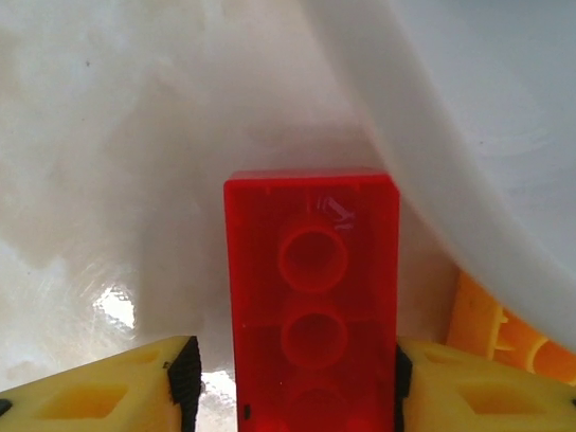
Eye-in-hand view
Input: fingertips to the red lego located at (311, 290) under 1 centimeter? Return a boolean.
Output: False
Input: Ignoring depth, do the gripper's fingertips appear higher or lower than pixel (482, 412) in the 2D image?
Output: The gripper's fingertips are higher in the 2D image.
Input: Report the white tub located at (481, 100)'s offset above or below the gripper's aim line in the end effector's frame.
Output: It's 5.2 centimeters up in the gripper's frame.
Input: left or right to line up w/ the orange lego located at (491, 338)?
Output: My answer: right.
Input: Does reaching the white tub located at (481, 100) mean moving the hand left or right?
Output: Should be right.
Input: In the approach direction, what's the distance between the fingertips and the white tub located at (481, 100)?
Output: Roughly 2.7 centimeters.
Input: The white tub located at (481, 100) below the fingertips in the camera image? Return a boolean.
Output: False.
